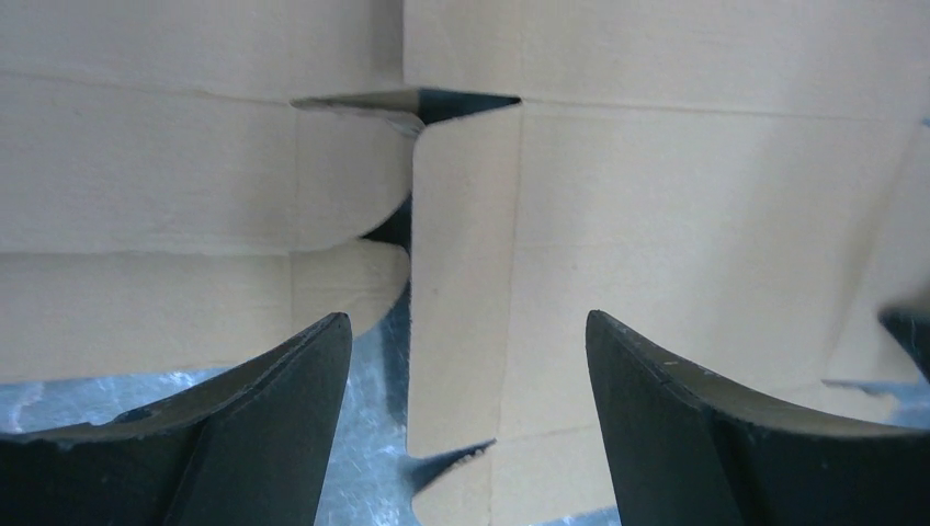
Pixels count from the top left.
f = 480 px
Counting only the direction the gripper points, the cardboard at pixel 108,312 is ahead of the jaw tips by 2.0 centimeters.
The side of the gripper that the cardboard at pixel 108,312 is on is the left.
